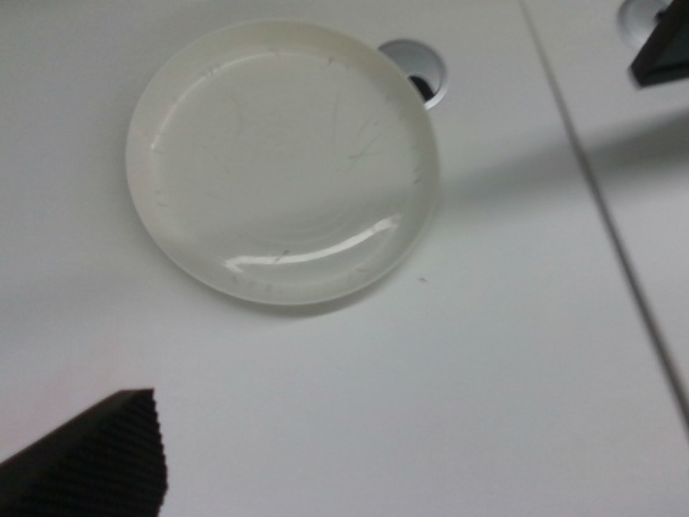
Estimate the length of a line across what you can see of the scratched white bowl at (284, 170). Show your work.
True span: about 19.1 cm
Edge pixels: (127, 162), (437, 162)
Apparent span = 437 - 127 = 310 px
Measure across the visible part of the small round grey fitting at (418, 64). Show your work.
True span: about 4.9 cm
Edge pixels: (399, 40), (442, 94)
Apparent span = sqrt((442 - 399)^2 + (94 - 40)^2) = 69 px
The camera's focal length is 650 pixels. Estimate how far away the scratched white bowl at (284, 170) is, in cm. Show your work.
Depth = focal length * true span / apparent span = 650 * 19.1 / 310 = 40.0 cm
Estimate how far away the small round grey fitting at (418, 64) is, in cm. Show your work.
Depth = focal length * true span / apparent span = 650 * 4.9 / 69 = 46.2 cm
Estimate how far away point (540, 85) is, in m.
0.465
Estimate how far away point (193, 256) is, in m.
0.384
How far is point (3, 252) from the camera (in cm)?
37.1
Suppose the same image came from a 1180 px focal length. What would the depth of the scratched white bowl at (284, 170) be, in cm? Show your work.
Depth = focal length * true span / apparent span = 1180 * 19.1 / 310 = 72.7 cm
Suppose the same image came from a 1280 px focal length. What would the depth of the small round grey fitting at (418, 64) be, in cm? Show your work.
Depth = focal length * true span / apparent span = 1280 * 4.9 / 69 = 90.9 cm
